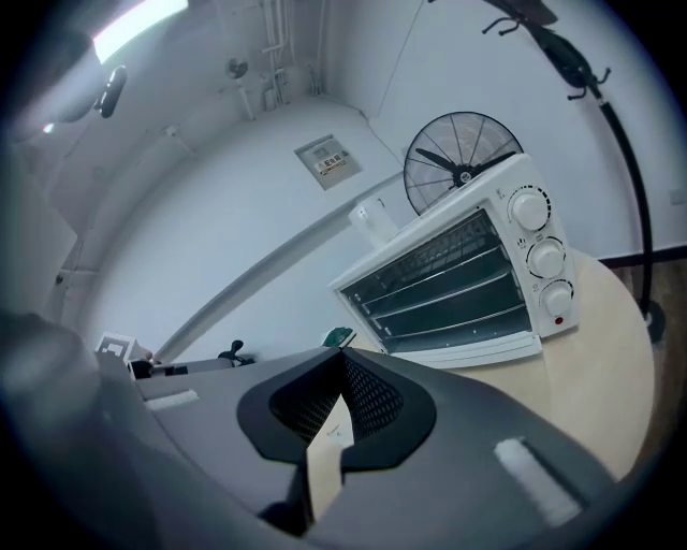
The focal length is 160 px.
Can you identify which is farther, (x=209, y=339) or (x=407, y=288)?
(x=209, y=339)

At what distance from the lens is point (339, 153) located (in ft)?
4.552

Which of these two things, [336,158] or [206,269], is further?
[336,158]

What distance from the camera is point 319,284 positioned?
1378mm

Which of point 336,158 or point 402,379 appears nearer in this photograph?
point 402,379

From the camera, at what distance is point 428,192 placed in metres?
0.920

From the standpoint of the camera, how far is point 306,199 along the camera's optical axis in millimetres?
1291

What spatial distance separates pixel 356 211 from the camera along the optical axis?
11.55 inches

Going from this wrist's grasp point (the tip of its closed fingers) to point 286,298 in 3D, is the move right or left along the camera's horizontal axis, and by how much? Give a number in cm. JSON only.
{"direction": "left", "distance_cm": 49.7}

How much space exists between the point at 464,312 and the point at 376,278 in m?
0.184

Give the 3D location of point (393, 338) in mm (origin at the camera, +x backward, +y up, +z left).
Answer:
(-407, -184, -129)

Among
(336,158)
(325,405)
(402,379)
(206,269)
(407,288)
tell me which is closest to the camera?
(402,379)

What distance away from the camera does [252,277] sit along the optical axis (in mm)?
1303

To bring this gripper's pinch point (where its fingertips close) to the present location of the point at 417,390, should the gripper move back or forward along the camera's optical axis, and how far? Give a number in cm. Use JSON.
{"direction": "back", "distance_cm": 5.1}

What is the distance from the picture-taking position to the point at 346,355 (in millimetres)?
95

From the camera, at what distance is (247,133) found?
4.135ft

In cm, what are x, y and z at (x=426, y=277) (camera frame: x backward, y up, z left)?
(-25.7, -1.3, -13.7)

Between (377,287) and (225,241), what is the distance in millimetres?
1376

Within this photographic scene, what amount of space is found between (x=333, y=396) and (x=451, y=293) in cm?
25.1

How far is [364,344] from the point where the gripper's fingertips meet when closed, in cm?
53.7

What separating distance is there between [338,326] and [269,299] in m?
0.636

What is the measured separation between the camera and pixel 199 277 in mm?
1111

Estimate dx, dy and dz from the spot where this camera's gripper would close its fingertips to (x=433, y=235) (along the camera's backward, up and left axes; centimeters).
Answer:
(-9.6, 9.9, -12.6)

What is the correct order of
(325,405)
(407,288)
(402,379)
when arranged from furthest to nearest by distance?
(407,288) → (325,405) → (402,379)

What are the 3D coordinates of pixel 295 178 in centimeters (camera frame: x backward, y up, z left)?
(-129.3, 80.3, 43.6)

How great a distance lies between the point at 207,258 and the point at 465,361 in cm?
166.3

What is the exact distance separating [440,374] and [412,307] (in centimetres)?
27.1
